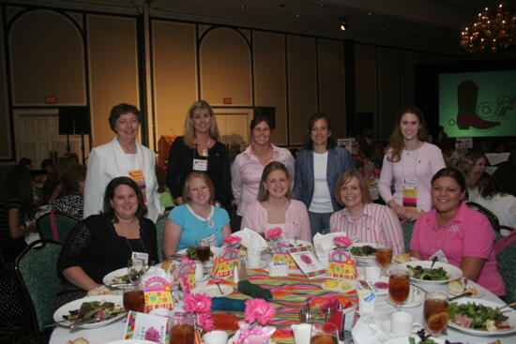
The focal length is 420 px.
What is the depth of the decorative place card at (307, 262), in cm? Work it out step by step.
Edges: (289, 253), (325, 275)
True size ≈ 22.7 cm
Size in pixels = √((325 - 289)² + (275 - 253)²) = 42 px
Distance from the camera = focal length · true size / size in pixels = 420 · 22.7 / 42 = 227.0 cm
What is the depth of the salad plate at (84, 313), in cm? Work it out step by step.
Edges: (52, 318), (123, 306)
True size ≈ 30.1 cm
Size in pixels = √((123 - 52)² + (318 - 306)²) = 72 px
Distance from the camera = focal length · true size / size in pixels = 420 · 30.1 / 72 = 175.6 cm
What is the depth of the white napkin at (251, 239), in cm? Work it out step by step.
Edges: (239, 230), (264, 249)
True size ≈ 17.7 cm
Size in pixels = √((264 - 239)² + (249 - 230)²) = 31 px
Distance from the camera = focal length · true size / size in pixels = 420 · 17.7 / 31 = 239.8 cm
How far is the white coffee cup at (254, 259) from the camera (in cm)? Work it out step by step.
Edges: (254, 248), (254, 268)
True size ≈ 11.1 cm
Size in pixels = 268 - 248 = 20 px
Distance from the camera = focal length · true size / size in pixels = 420 · 11.1 / 20 = 233.1 cm
